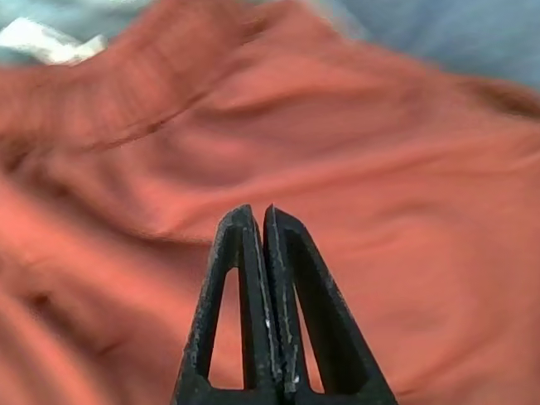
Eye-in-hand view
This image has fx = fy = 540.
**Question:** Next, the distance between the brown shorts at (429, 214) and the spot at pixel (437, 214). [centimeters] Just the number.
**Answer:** 0.3

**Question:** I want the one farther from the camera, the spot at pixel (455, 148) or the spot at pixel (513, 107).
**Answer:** spot at pixel (513, 107)

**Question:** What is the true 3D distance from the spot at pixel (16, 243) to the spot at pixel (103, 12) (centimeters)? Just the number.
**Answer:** 10.9

